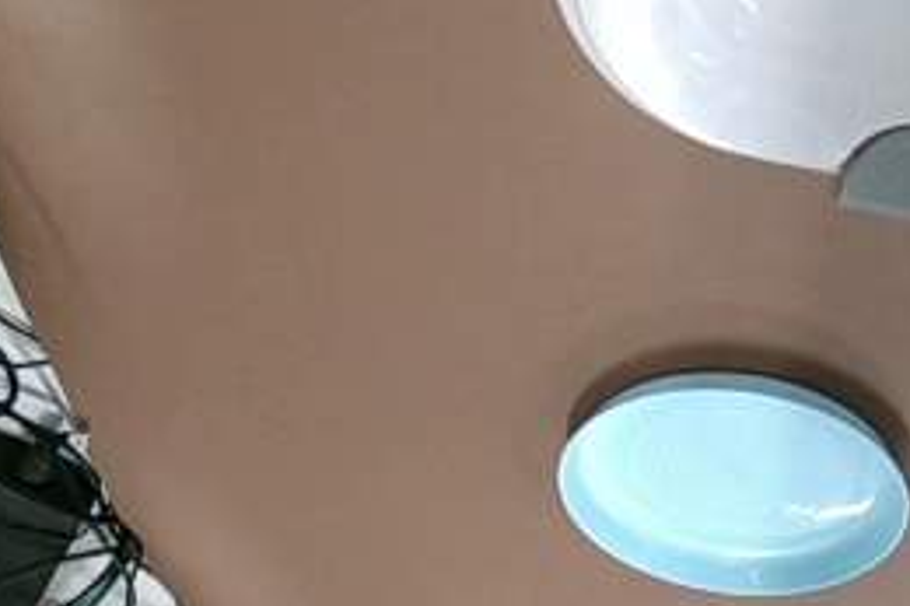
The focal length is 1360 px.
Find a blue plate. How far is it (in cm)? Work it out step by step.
Pixel: (715, 478)
Opposite edges: (561, 483), (904, 483)
Apparent size = 904 − 561 = 343 px
Physical size ≈ 18.2 cm
Depth = focal length × physical size / apparent size = 1360 × 18.2 / 343 = 72.2 cm
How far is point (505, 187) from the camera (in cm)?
59.2
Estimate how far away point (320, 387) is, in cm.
72.9
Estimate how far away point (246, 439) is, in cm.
78.0
